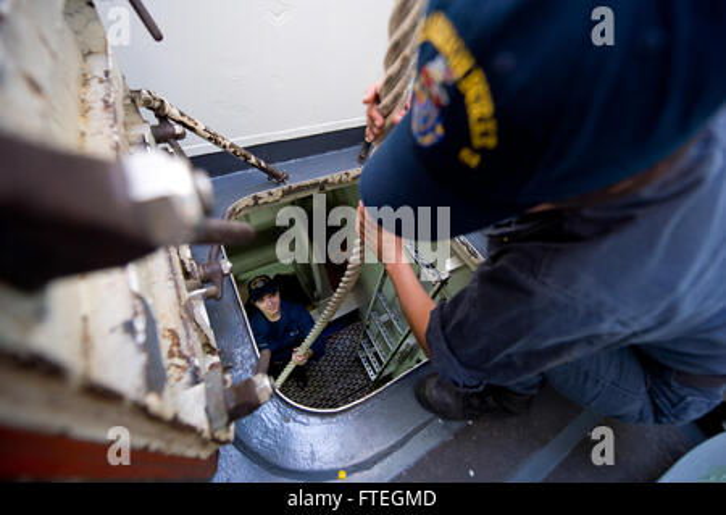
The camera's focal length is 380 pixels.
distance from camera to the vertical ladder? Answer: 190.3 cm
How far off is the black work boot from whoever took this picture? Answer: 102.3 cm
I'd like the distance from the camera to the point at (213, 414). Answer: 71.7 cm
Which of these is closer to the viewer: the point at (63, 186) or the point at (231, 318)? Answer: the point at (63, 186)
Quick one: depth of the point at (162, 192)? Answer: 47.6 cm
